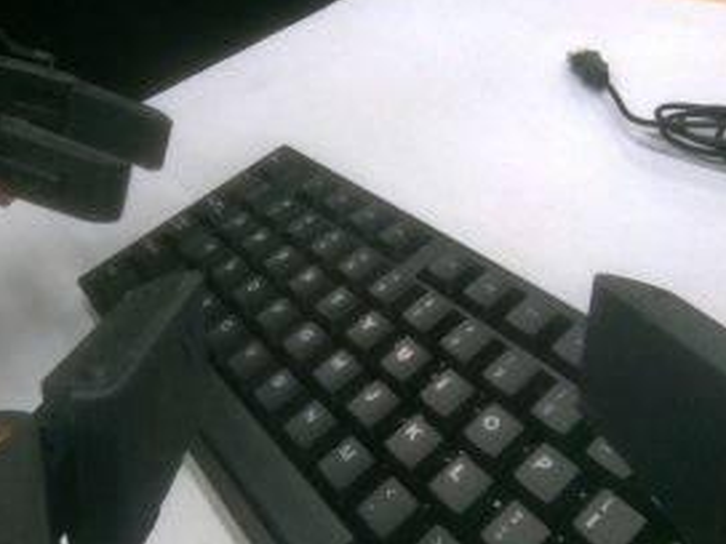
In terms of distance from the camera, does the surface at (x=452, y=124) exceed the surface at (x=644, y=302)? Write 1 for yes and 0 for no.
1
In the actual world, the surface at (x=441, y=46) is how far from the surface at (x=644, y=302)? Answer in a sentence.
Taking depth into account, the surface at (x=441, y=46) and the surface at (x=644, y=302) are 35.5 centimetres apart.
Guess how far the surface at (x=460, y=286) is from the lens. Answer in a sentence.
The picture puts the surface at (x=460, y=286) at a depth of 21.6 centimetres.
